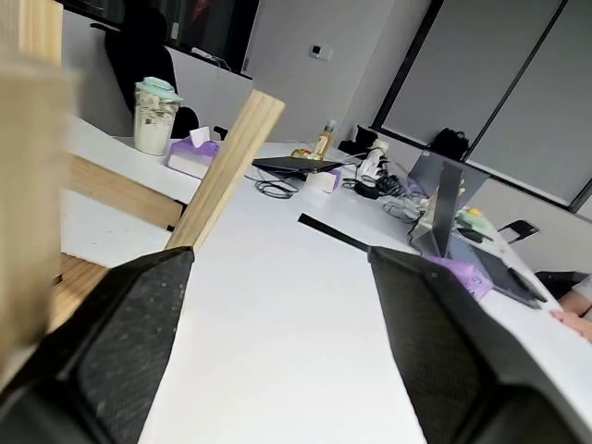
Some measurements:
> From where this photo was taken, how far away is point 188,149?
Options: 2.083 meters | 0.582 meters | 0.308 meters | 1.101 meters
0.582 meters
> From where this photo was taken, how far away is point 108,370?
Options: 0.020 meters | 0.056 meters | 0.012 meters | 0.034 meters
0.056 meters
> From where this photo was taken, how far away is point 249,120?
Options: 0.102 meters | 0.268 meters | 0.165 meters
0.165 meters
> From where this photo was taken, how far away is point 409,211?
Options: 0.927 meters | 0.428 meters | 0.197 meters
0.927 meters
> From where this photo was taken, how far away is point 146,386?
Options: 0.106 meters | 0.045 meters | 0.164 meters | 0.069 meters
0.069 meters
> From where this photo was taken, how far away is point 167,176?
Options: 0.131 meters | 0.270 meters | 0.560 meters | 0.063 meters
0.560 meters
